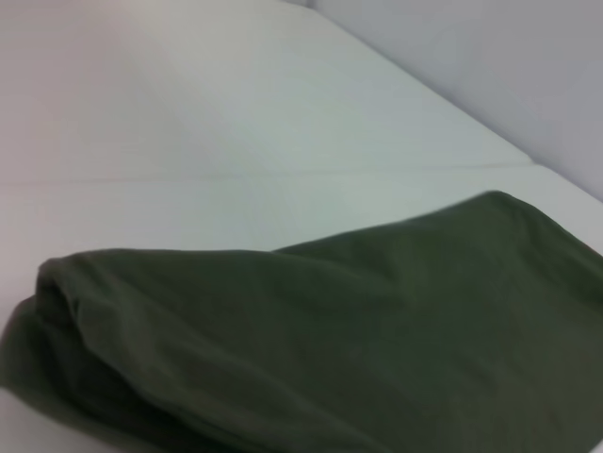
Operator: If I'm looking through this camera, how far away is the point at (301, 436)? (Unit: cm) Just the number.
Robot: 27.2
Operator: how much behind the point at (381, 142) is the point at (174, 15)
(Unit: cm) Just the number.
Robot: 10.8
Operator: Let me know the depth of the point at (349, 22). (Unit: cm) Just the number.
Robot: 114.7
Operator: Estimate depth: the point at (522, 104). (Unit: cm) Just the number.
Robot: 91.0
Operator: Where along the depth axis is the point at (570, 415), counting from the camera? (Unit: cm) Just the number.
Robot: 38.0
